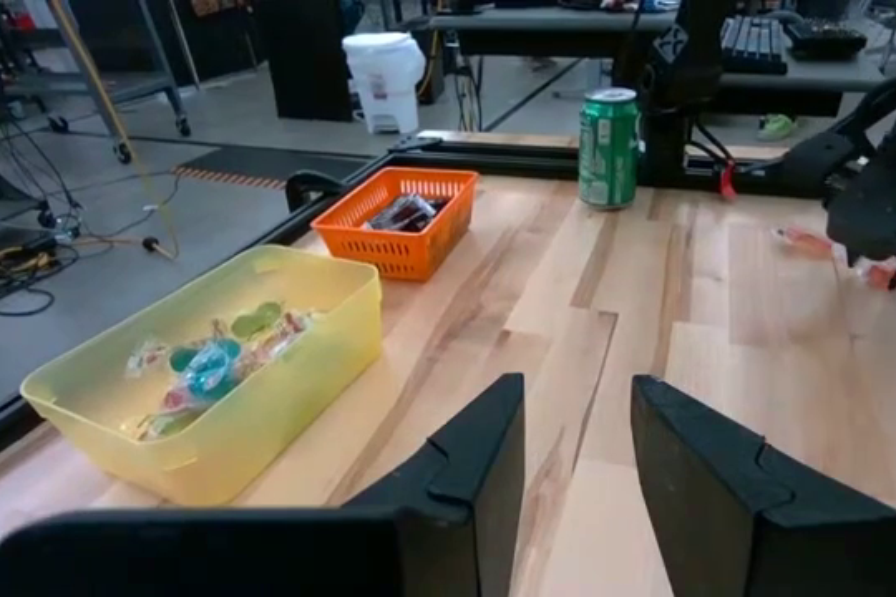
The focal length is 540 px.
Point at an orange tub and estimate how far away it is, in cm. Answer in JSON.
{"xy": [402, 216], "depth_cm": 52.9}
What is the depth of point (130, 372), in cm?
35.0
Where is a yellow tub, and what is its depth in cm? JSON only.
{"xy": [211, 365], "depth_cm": 34.9}
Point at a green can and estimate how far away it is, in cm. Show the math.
Location: (608, 150)
Edge pixels: (580, 147), (636, 149)
Size in pixels = √((636 - 580)² + (149 - 147)²) = 56 px
Actual size ≈ 6.1 cm
Depth = focal length × actual size / size in pixels = 540 × 6.1 / 56 = 58.8 cm
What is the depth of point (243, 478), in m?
0.31
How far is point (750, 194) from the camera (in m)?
0.64
